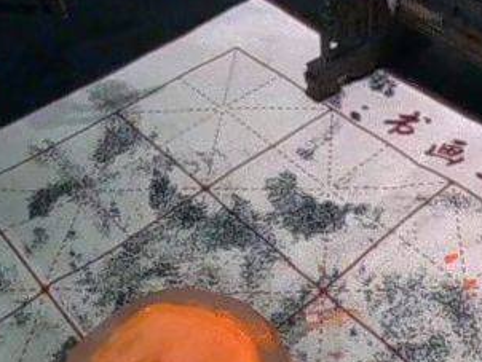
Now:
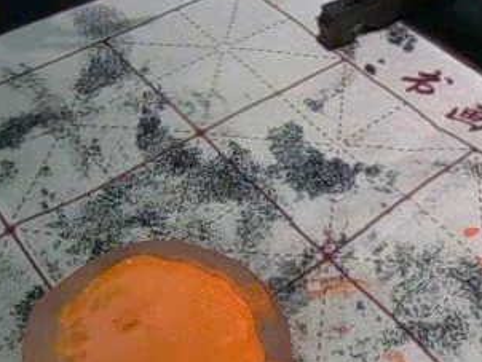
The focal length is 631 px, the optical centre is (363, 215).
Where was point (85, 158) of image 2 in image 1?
[105, 220]
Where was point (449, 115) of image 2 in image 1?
[428, 152]
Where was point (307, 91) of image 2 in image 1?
[298, 142]
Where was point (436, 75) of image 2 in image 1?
[415, 116]
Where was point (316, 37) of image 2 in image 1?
[305, 91]
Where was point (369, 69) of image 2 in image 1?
[354, 116]
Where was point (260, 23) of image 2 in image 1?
[254, 82]
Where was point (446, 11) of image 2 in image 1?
[422, 56]
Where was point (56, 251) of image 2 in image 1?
[85, 304]
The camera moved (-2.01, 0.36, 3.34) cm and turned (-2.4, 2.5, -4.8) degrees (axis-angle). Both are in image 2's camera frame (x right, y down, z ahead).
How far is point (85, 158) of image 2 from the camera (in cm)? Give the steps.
Same point in image 1: (105, 220)
Lens distortion: small
With the camera's turn undone = (105, 220) rotated by (2.4, -2.5, 4.8) degrees = (74, 170)
Shift in y = 170 - 158 = 12 px
Pixels from centre = 170 - 215 = -45 px
Depth = (focal length * move down - pixels from centre * move ahead) / shift = (631 * 0.36 - (-45) * 3.34) / 12 = (227.16 - (-150.3)) / 12 = 377.46 / 12 = 31.5 cm
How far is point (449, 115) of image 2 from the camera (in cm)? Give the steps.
Same point in image 1: (428, 152)
Lens distortion: small
With the camera's turn undone = (428, 152) rotated by (2.4, -2.5, 4.8) degrees = (407, 130)
Shift in x = 407 - 449 = -42 px
Pixels from centre = 407 - 363 = 44 px
Depth = (focal length * move right - pixels from centre * move ahead) / shift = (631 * (-2.01) - 44 * 3.34) / (-42) = (-1268.31 - 146.96) / (-42) = -1415.27 / (-42) = 33.7 cm
